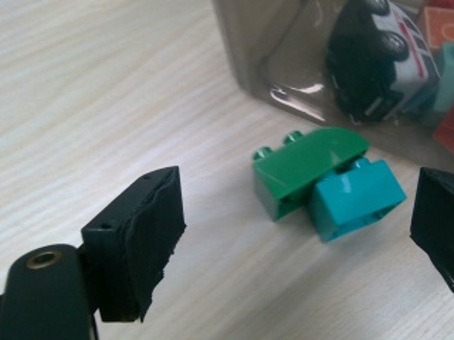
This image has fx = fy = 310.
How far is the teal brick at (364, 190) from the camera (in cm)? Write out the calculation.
Actual size ~ 3.9 cm
Edges: (313, 219), (394, 175)
Size in the image = sqrt((394 - 313)**2 + (219 - 175)**2) = 92 px
Distance from the camera = focal length * actual size / size in the image = 310 * 3.9 / 92 = 13.1 cm
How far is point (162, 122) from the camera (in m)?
0.17
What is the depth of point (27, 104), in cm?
17.7
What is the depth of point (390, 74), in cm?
13.2
